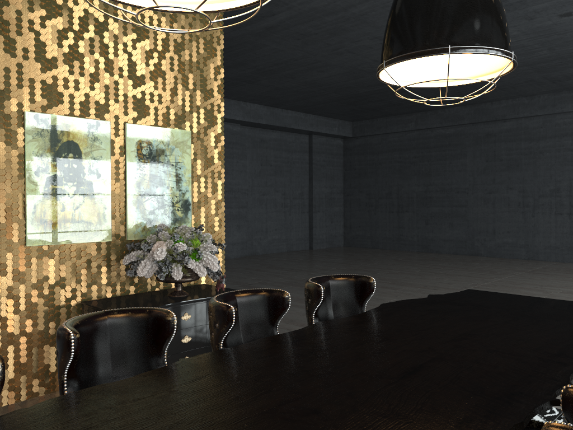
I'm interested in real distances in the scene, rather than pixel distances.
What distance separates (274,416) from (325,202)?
15.5 m

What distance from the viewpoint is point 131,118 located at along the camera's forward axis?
4616 mm

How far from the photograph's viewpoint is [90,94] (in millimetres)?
4336

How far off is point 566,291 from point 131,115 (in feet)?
25.7

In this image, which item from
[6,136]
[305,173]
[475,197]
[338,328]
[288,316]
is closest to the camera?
[338,328]

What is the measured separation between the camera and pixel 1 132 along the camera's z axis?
3836 millimetres

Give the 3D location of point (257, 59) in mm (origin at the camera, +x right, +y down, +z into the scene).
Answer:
(-555, -2904, 9553)

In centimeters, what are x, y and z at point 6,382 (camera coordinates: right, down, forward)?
(-218, 134, 387)

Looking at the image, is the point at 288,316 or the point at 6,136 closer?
the point at 6,136

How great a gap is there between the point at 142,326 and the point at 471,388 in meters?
1.37

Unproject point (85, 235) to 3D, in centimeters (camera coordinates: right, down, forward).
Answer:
(-173, 22, 428)

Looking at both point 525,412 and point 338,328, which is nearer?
point 525,412

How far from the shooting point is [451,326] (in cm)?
259

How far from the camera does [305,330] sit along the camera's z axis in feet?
8.25

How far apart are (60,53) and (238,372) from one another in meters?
3.42

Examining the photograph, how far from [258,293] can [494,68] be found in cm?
164

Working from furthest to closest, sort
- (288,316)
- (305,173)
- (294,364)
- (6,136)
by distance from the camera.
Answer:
(305,173)
(288,316)
(6,136)
(294,364)

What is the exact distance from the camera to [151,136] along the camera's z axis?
186 inches

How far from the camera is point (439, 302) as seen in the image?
3195mm

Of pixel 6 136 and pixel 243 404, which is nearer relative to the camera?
pixel 243 404

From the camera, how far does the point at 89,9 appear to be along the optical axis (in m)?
4.32

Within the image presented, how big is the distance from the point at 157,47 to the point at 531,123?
1146 centimetres

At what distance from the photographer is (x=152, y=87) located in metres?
4.76
